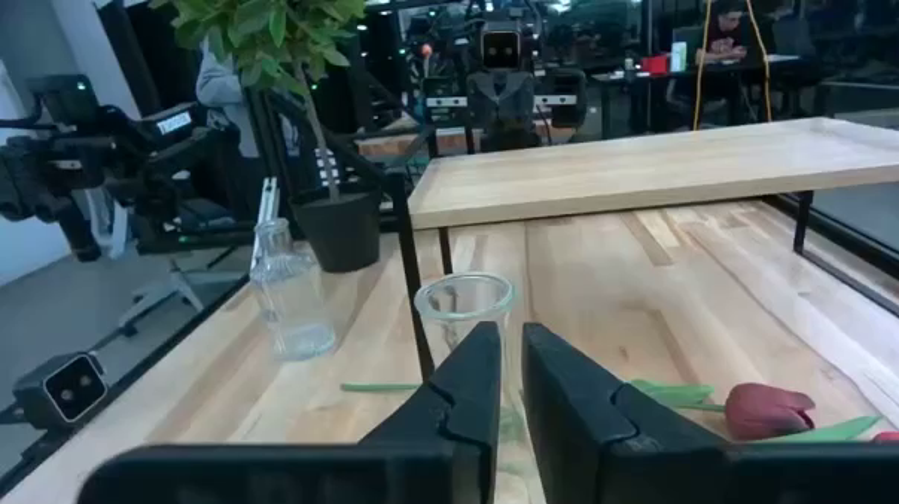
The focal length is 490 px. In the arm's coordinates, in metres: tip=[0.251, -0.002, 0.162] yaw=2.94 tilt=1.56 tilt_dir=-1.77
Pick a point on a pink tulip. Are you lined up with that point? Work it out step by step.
Pink tulip: at (765, 409)
Going straight down, the gripper lands: below the image
Error right in the image ≈ 0.140 m
Error up in the image ≈ 0.138 m
Image right, in the arm's axes = (cos(yaw), sin(yaw)) = (cos(2.94), sin(2.94)) = (-0.980, 0.200)
Image up, in the arm's axes = (-sin(yaw), cos(yaw)) = (-0.200, -0.980)
Move = error right × image right + error up × image up = 0.140 × (-0.980, 0.200) + 0.138 × (-0.200, -0.980) = (-0.165, -0.107) m
Target = tip + move = (0.251, -0.002) + (-0.165, -0.107) = (0.086, -0.109) m
Distance to move = √((-0.165)² + (-0.107)²) = 0.197 m
Lined up (within 0.02 m)? 0.197 ≥ 0.02, so no
